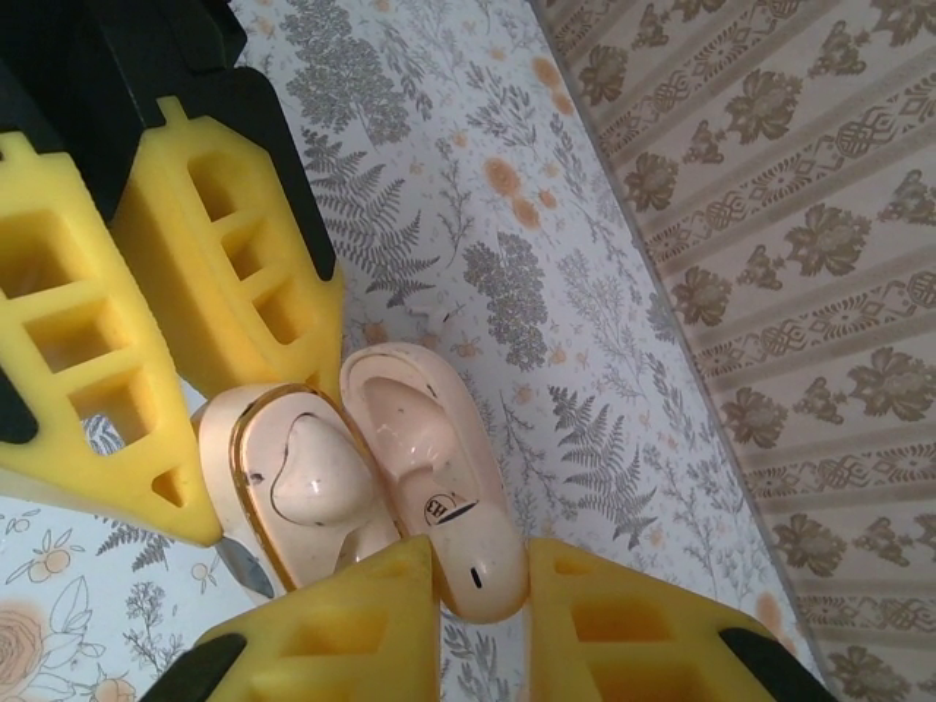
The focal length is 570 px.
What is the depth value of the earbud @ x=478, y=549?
84 mm
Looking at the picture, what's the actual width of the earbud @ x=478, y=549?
13 mm
